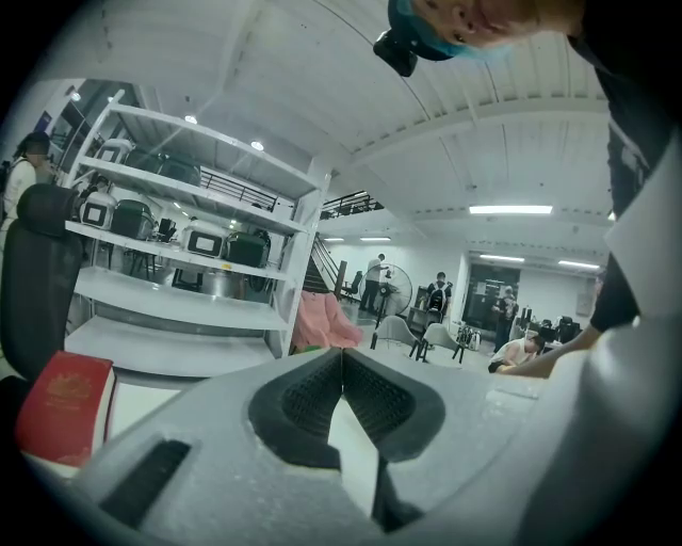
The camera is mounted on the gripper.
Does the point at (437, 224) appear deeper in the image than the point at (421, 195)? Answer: Yes.
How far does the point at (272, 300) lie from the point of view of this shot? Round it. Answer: 1.8m.
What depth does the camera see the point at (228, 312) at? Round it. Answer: 1.2m.
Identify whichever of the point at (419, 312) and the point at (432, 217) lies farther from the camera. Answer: The point at (419, 312).
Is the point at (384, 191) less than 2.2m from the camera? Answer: No.
